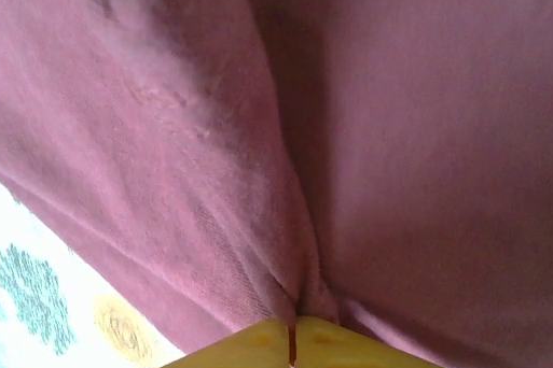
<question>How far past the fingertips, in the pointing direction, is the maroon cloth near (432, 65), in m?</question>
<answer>0.014 metres</answer>
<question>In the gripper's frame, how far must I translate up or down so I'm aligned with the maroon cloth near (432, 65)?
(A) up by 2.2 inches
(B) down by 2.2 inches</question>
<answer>A</answer>
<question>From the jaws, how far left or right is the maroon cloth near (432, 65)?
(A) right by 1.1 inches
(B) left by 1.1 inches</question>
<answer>A</answer>
